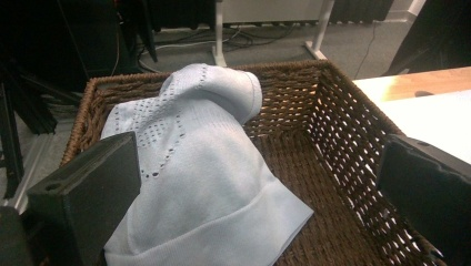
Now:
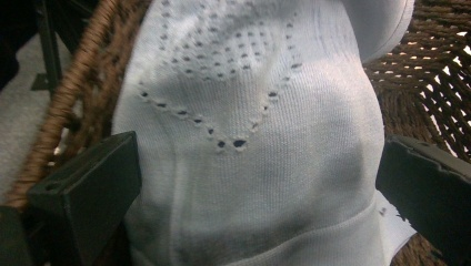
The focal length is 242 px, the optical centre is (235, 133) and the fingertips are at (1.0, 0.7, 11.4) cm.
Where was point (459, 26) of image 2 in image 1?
[308, 88]
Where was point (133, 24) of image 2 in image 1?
[99, 116]
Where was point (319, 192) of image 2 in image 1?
[209, 196]
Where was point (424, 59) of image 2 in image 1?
[298, 109]
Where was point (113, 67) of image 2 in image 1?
[88, 144]
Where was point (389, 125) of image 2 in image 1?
[288, 155]
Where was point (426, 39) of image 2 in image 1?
[292, 98]
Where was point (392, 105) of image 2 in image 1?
[290, 141]
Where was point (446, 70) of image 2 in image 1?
[314, 114]
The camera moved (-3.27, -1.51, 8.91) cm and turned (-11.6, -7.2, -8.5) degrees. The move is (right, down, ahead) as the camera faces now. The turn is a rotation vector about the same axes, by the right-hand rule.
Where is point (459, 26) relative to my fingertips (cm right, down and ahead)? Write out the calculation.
In image 1: (308, 88)
Lens distortion: small
With the camera's turn undone = (308, 88) rotated by (11.6, 7.2, 8.5) degrees = (359, 46)
Parallax in x = 359 - 459 = -100 px
Pixels from centre = 359 - 235 = 124 px
Depth = (focal length × move right - pixels from centre × move ahead) / parallax = (242 × (-3.27) - 124 × 8.91) / (-100) = (-791.34 - 1104.84) / (-100) = -1896.18 / (-100) = 19.0 cm
Right of the camera ≈ 17.7 cm
Down from the camera ≈ -8.5 cm
From the fingertips = (right, down, depth) - fingertips = (17.7, -8.5, 19.0) - (1.0, 0.7, 11.4) = (16.7, -9.2, 7.6) cm
Between the fingers? no
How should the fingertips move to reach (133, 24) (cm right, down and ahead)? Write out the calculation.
In image 1: (99, 116)
Lens distortion: small
With the camera's turn undone = (99, 116) rotated by (11.6, 7.2, 8.5) degrees = (139, 50)
Parallax in y = 50 - 24 = 26 px
Pixels from centre = 50 - 133 = -83 px
Depth = (focal length × move down - pixels from centre × move ahead) / parallax = (242 × (-1.51) - (-83) × 8.91) / 26 = (-365.42 - (-739.53)) / 26 = 374.11 / 26 = 14.4 cm
Right of the camera = (x - centre x) × depth / focal length = (133 - 235) × 14.4 / 242 = -6.1 cm
Down from the camera = (y - centre y) × depth / focal length = (24 - 133) × 14.4 / 242 = -6.5 cm
From the fingertips = (right, down, depth) - fingertips = (-6.1, -6.5, 14.4) - (1.0, 0.7, 11.4) = (-7.1, -7.2, 3.0) cm
Between the fingers? no
